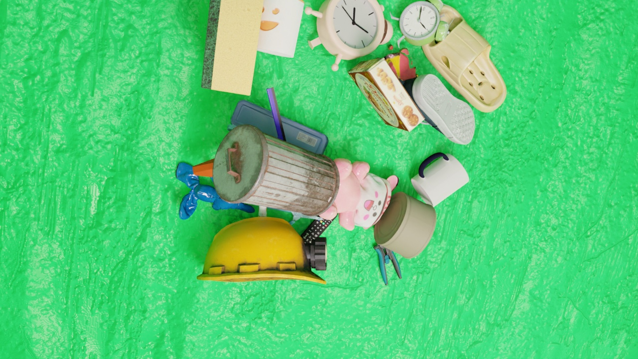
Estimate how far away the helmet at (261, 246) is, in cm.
91.7
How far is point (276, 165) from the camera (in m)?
0.737
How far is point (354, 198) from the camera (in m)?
0.903
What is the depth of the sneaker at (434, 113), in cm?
97.2
